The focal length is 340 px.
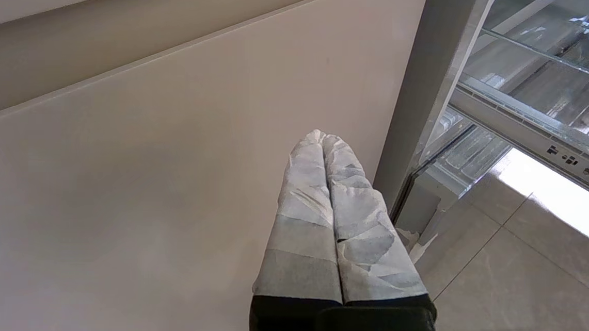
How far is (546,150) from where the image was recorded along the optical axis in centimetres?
36.9

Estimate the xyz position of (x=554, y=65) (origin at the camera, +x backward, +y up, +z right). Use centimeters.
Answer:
(-60.3, 17.9, 46.4)

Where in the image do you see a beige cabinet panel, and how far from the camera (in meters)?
(143, 179), 0.169 meters

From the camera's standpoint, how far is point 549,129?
0.360 meters

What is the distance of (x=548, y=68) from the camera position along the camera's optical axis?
589 millimetres

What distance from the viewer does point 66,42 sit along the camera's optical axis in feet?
0.402

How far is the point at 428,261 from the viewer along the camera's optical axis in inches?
45.55

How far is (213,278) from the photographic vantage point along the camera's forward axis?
0.933ft

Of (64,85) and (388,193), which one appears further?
(388,193)

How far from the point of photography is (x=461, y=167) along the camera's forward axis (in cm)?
46.0

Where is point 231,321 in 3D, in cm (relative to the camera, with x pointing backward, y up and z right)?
(-36.9, -16.9, -6.9)

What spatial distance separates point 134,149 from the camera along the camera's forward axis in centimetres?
15.6

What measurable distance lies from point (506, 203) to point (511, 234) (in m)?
0.133

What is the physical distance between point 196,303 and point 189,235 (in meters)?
0.098

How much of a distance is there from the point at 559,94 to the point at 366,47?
567 millimetres

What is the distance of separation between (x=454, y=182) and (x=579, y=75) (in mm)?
428

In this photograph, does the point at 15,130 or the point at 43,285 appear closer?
the point at 15,130

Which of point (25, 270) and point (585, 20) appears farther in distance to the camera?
point (585, 20)
